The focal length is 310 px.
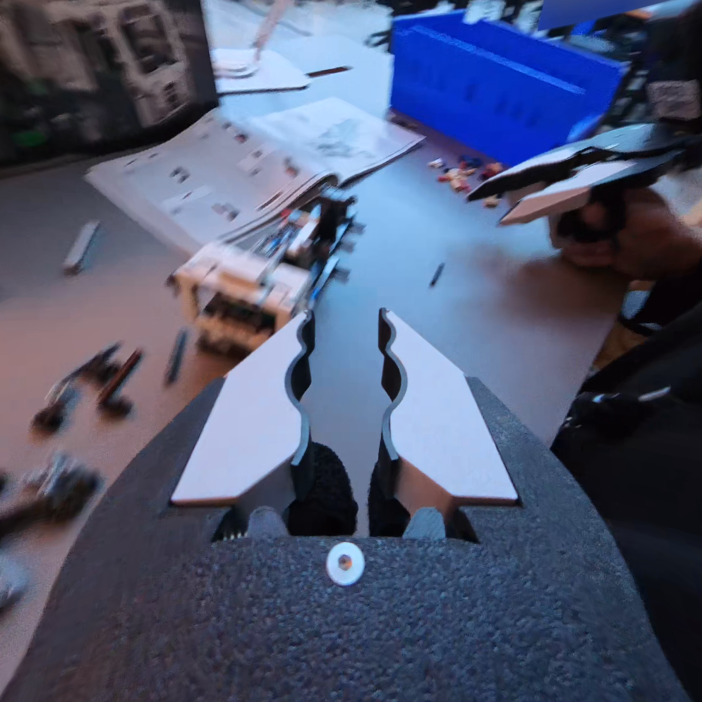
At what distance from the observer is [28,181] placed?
0.29m

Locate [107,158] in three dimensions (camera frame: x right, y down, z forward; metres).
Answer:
(-0.262, -0.207, 0.330)

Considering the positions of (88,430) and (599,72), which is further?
(599,72)

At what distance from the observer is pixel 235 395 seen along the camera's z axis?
0.290ft

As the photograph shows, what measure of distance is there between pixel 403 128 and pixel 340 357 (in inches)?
16.95

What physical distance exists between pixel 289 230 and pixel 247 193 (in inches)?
5.07

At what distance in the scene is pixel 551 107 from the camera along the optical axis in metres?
0.38

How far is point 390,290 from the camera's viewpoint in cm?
28.3

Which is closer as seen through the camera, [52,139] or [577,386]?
[577,386]

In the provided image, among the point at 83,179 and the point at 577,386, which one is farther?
the point at 83,179

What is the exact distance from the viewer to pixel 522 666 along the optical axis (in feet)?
0.13

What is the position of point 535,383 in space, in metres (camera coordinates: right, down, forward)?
(0.146, 0.025, 0.249)

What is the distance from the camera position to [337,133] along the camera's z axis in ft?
1.40

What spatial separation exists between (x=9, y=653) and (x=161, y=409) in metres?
0.11

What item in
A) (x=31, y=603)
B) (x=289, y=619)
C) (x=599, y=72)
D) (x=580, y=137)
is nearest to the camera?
(x=289, y=619)

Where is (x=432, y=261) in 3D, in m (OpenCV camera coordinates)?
(0.081, -0.091, 0.313)

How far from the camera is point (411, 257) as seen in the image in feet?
1.02

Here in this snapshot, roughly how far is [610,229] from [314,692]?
345mm

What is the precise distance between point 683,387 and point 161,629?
315mm

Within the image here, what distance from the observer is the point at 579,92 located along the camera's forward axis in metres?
0.35

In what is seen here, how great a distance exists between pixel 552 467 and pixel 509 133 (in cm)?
51.3

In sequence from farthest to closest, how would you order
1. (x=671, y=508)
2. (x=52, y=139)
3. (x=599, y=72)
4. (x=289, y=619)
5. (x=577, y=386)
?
(x=599, y=72)
(x=52, y=139)
(x=577, y=386)
(x=671, y=508)
(x=289, y=619)

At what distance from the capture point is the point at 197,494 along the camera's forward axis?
0.209 ft
